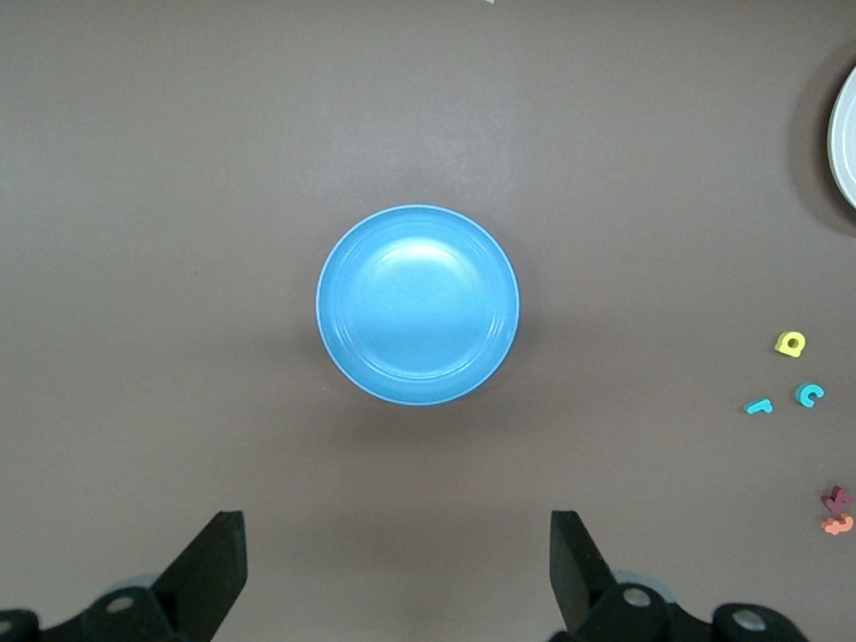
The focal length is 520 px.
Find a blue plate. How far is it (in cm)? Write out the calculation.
Position in the image: (417, 304)
Opposite edges: (316, 304), (518, 304)
Apparent size = 518 − 316 = 202 px
True size ≈ 19.7 cm
Distance from the camera = focal length × true size ÷ apparent size = 520 × 19.7 ÷ 202 = 50.7 cm
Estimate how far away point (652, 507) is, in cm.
57.1
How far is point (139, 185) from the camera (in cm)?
50.4
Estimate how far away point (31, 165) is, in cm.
50.0
